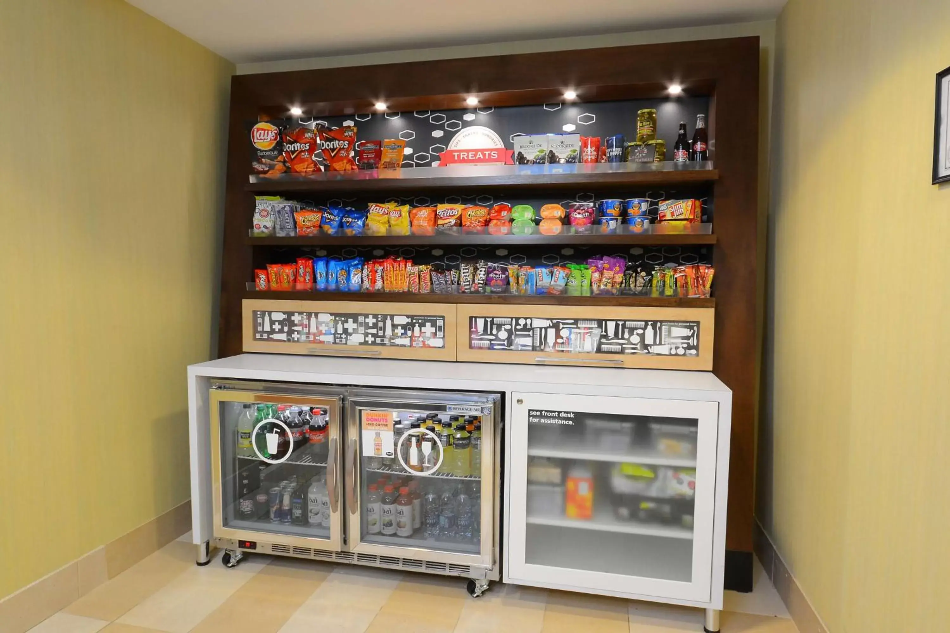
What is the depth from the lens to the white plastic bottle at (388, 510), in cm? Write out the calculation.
Edge pixels: (389, 484), (388, 535)
True span parallel to the image plane: about 22.0 cm
Span in the image = sqrt((389 - 388)^2 + (535 - 484)^2) = 51 px
Focal length: about 550 px
Distance from the camera = focal length * true span / span in the image = 550 * 22.0 / 51 = 237.3 cm
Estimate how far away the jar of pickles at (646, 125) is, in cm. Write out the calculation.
Edge pixels: (647, 108), (646, 142)
True span parallel to the image plane: about 15.1 cm
Span in the image = sqrt((647 - 646)^2 + (142 - 108)^2) = 34 px
Distance from the camera = focal length * true span / span in the image = 550 * 15.1 / 34 = 244.3 cm
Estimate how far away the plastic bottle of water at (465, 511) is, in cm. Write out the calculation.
Edge pixels: (464, 488), (464, 541)
True span parallel to the image plane: about 22.8 cm
Span in the image = 541 - 488 = 53 px
Distance from the camera = focal length * true span / span in the image = 550 * 22.8 / 53 = 236.6 cm
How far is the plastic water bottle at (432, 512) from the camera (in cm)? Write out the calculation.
Edge pixels: (431, 491), (432, 538)
True span parallel to the image plane: about 20.6 cm
Span in the image = sqrt((432 - 431)^2 + (538 - 491)^2) = 47 px
Distance from the camera = focal length * true span / span in the image = 550 * 20.6 / 47 = 241.1 cm
